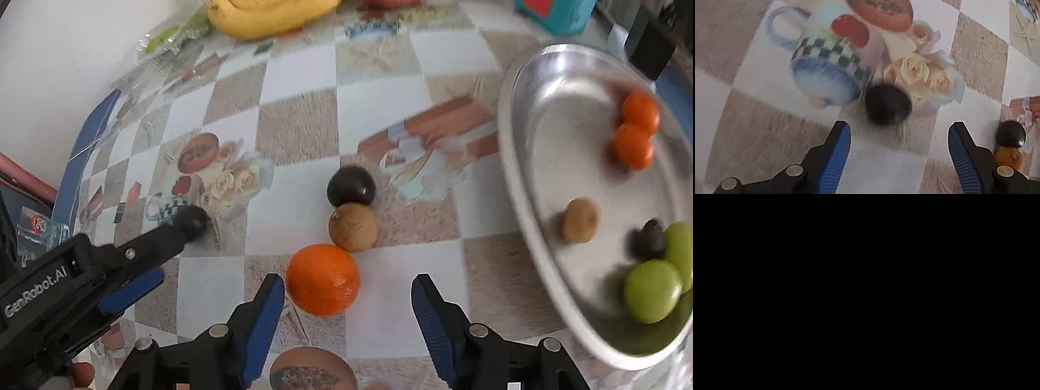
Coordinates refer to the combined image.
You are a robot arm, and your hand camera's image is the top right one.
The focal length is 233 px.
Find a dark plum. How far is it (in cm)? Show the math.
Location: (888, 104)
Endpoints: (864, 104), (912, 104)
Size in the image = 912 − 864 = 48 px
Real size ≈ 2.9 cm
Distance = focal length × real size ÷ size in the image = 233 × 2.9 ÷ 48 = 14.1 cm
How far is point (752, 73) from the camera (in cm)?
11.5
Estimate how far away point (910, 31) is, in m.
0.168
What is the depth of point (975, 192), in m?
0.073
